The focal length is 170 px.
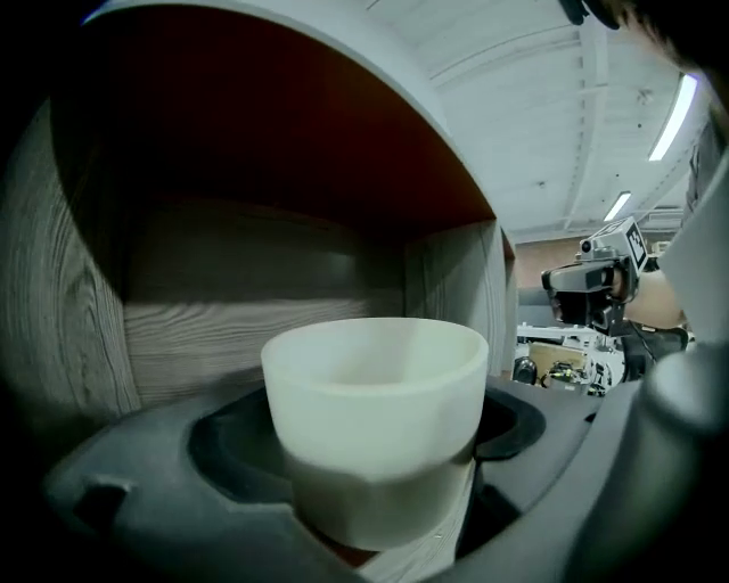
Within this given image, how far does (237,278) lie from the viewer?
11.5cm

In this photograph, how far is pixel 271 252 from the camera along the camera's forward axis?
135 millimetres

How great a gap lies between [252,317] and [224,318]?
2.1 cm

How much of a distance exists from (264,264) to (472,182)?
172 mm

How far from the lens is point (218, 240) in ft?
0.342

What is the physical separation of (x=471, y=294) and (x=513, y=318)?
0.273m

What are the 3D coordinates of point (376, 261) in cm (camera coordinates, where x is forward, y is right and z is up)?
(22.5, 0.9, 4.1)

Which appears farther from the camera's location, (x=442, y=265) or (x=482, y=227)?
(x=442, y=265)

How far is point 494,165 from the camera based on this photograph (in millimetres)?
1749

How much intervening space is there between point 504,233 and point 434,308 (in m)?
0.135

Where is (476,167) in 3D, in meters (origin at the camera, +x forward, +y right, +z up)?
(1.875, 1.494, 1.744)

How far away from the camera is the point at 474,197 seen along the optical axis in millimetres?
119

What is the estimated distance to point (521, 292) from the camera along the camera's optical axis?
1.747 metres

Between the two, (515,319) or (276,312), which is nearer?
(276,312)

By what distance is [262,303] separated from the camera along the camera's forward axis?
129mm

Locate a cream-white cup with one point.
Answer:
[373,419]

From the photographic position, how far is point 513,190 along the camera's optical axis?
86.77 inches

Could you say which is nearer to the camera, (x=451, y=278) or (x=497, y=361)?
(x=497, y=361)
